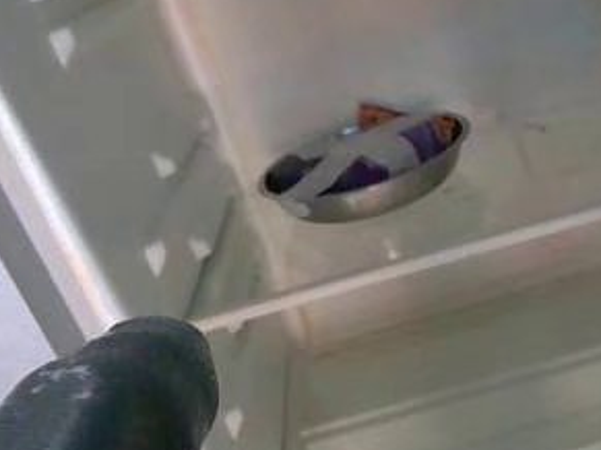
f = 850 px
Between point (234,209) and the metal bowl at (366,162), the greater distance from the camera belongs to point (234,209).
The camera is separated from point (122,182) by 508 millimeters.
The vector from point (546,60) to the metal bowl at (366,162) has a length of 208 millimeters.
